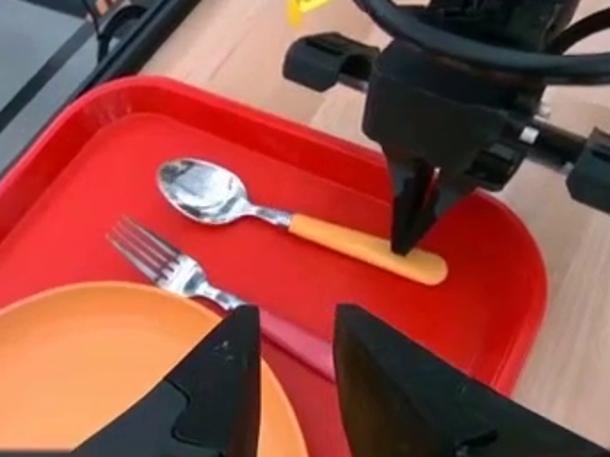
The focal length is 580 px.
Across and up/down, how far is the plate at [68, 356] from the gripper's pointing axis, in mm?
118 mm left, 131 mm down
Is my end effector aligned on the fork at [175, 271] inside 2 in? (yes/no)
no
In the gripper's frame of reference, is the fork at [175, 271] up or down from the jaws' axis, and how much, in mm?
92 mm down
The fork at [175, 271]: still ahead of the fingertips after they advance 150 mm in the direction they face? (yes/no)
yes
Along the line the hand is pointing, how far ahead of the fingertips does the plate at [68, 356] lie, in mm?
around 206 mm
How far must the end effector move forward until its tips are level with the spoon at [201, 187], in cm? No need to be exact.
around 28 cm
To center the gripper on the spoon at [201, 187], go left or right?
left
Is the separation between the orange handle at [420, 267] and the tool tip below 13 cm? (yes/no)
no
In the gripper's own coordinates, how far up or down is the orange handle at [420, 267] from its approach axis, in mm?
77 mm down
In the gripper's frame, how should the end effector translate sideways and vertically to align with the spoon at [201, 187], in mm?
40 mm left, 45 mm down
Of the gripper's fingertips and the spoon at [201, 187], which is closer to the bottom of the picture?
the gripper's fingertips
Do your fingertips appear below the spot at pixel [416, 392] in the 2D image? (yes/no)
no
